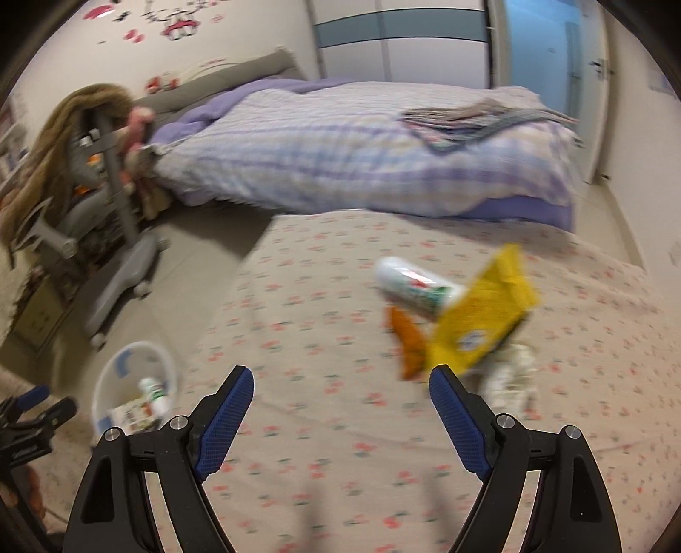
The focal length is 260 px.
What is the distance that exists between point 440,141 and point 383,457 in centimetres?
37.6

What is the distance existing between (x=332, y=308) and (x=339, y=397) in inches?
3.97

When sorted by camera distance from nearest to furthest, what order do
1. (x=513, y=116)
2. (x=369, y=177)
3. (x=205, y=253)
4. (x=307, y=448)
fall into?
1. (x=307, y=448)
2. (x=513, y=116)
3. (x=369, y=177)
4. (x=205, y=253)

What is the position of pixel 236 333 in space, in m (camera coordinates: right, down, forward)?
(-0.126, 0.040, 0.293)

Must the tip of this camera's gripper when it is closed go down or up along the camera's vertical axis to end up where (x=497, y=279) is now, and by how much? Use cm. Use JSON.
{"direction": "up", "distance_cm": 5.1}

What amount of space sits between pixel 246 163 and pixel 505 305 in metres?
0.666

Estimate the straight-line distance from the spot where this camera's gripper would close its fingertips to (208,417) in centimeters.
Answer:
7.3

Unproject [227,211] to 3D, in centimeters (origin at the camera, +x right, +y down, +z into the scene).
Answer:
(-56.9, -43.9, 116.2)

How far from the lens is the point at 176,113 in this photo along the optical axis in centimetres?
105.9

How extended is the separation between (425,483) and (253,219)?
1.118 metres

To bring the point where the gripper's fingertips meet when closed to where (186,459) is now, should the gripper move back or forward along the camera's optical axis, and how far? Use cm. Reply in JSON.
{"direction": "back", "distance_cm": 7.5}

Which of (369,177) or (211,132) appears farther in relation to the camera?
(211,132)

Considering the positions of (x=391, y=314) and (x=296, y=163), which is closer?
(x=391, y=314)

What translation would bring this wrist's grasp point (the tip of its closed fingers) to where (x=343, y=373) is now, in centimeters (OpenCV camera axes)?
(0.0, 3.2, 10.8)

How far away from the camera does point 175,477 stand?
4.7 cm

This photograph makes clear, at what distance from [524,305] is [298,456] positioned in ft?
0.677

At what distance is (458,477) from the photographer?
16.0 cm

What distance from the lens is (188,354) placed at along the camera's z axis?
662 millimetres

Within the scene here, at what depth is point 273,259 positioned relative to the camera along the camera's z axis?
1.206 feet

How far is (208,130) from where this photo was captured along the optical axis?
2.802 ft

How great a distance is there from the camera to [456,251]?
317mm

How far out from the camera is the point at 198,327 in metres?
0.722

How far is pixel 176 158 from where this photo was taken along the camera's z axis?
841mm

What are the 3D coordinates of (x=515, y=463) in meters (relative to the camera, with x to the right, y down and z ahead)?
(0.049, 0.046, 0.051)

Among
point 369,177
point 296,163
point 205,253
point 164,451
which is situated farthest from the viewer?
point 205,253

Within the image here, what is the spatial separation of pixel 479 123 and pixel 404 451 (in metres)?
0.380
